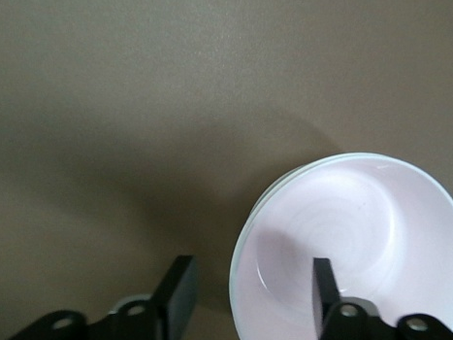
**Question:** How far off are the gripper fingertips from the pink bowl at (380,237)?
**Answer:** ~8.6 cm

